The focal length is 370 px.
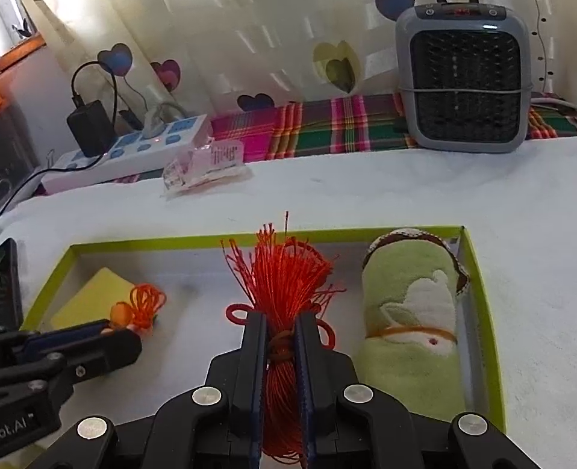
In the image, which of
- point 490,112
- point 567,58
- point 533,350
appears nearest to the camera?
point 533,350

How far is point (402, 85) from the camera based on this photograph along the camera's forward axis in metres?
0.296

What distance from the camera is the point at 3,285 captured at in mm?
276

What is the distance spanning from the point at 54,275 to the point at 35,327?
0.141 ft

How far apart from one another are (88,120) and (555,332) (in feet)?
1.663

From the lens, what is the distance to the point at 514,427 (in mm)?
135

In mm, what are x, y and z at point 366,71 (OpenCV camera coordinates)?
(95, -194, 408)

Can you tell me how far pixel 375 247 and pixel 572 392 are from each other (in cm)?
13.5

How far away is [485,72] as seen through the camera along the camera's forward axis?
248 millimetres

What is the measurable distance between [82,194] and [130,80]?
0.164m

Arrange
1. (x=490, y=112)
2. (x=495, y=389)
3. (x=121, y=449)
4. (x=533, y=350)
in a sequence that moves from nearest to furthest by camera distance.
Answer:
(x=121, y=449) → (x=495, y=389) → (x=533, y=350) → (x=490, y=112)

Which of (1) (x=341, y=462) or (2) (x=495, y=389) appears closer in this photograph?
(1) (x=341, y=462)

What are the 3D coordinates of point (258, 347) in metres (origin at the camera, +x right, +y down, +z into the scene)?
(-0.008, 0.030, 0.096)

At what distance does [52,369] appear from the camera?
114mm

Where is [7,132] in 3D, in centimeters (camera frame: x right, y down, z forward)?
(-49.2, -17.9, 49.4)

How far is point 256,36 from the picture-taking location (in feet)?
1.273

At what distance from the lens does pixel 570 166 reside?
252mm

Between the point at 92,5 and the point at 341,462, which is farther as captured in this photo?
the point at 92,5

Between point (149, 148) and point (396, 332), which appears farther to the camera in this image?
point (149, 148)

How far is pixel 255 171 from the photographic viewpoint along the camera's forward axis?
34.3 centimetres

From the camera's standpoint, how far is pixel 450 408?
11.5 centimetres

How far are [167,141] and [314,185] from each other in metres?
0.200
